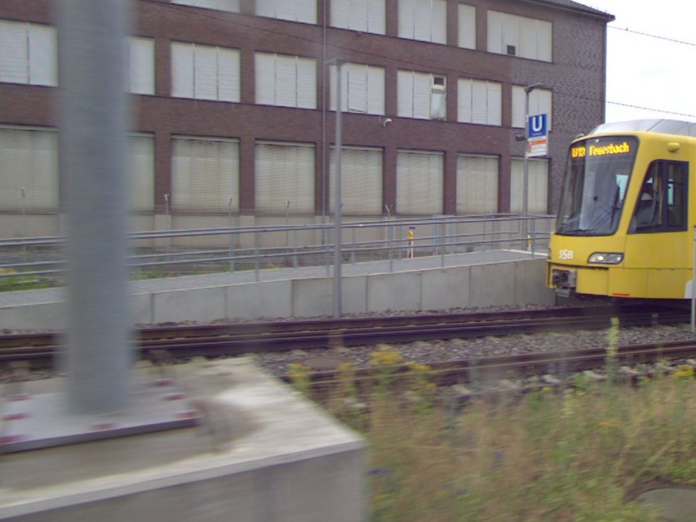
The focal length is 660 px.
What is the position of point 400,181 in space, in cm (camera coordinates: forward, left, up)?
(3894, -316, 449)

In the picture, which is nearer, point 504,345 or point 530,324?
point 504,345

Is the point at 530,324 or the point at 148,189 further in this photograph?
the point at 148,189

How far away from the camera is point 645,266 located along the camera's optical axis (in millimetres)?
11505

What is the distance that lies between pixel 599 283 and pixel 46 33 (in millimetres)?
10996

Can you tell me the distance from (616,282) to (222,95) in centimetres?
2679

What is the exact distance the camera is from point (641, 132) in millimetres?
11477

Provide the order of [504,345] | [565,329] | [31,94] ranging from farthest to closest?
1. [31,94]
2. [565,329]
3. [504,345]

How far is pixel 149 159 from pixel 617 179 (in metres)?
25.6

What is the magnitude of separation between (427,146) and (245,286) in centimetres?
2878

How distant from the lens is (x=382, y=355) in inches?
345

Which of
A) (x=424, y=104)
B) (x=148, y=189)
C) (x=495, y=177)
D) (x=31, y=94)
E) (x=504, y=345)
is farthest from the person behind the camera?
(x=495, y=177)

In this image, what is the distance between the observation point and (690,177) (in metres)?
11.8

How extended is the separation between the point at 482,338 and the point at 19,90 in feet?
92.9

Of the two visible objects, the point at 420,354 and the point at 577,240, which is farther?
the point at 577,240

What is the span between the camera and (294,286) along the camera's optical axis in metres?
12.6

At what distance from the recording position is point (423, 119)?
3871cm

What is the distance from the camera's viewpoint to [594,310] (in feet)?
40.3

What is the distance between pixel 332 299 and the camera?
1249 cm

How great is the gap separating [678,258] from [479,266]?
4106mm

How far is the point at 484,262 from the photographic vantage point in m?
14.1

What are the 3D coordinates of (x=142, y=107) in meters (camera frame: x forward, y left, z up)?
(33.23, 9.71, 7.11)

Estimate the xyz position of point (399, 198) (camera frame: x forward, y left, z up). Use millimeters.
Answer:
(38934, -3135, 3524)
